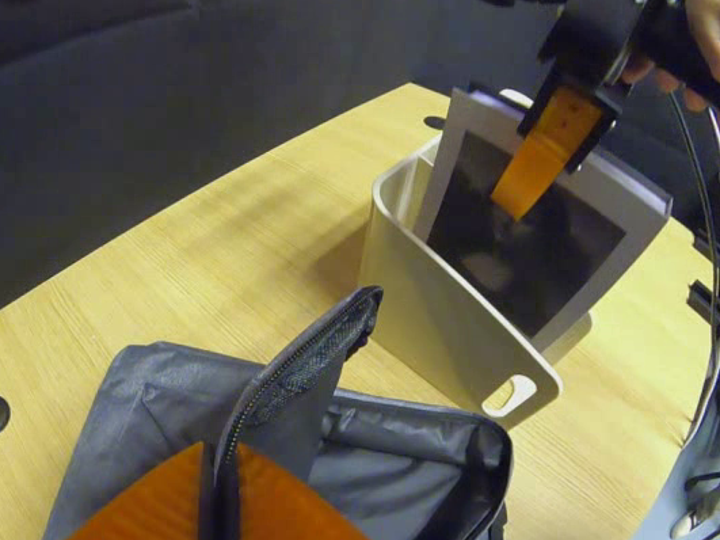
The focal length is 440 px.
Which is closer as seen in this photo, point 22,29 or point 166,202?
point 22,29

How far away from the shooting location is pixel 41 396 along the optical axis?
0.36m

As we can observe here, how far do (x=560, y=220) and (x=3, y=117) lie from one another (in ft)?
1.47

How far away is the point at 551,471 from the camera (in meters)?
0.40

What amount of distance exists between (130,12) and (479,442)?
551 millimetres

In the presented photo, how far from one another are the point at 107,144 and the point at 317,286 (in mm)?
307

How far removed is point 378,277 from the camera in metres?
0.41

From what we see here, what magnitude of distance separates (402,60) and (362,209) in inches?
17.23

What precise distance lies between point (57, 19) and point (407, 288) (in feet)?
1.31

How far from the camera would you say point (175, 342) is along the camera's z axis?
17.32 inches

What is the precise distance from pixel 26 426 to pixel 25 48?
0.43m

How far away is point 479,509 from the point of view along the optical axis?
1.087ft

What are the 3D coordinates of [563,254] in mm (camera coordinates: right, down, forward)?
(151, -13, 293)

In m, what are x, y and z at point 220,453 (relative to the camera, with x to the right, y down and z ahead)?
(-0.040, 0.066, 0.119)

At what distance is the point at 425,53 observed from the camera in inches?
33.72

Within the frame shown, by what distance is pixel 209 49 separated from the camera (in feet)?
1.32

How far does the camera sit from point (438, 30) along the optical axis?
2.655ft

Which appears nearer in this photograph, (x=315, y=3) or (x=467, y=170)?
(x=467, y=170)

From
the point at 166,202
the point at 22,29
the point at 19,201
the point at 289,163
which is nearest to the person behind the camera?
the point at 22,29

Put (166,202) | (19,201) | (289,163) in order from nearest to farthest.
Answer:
1. (19,201)
2. (166,202)
3. (289,163)

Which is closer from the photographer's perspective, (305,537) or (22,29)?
(305,537)

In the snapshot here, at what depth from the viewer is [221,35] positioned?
0.40 metres

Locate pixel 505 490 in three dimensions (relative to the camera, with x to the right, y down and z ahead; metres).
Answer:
(0.150, 0.214, 0.333)
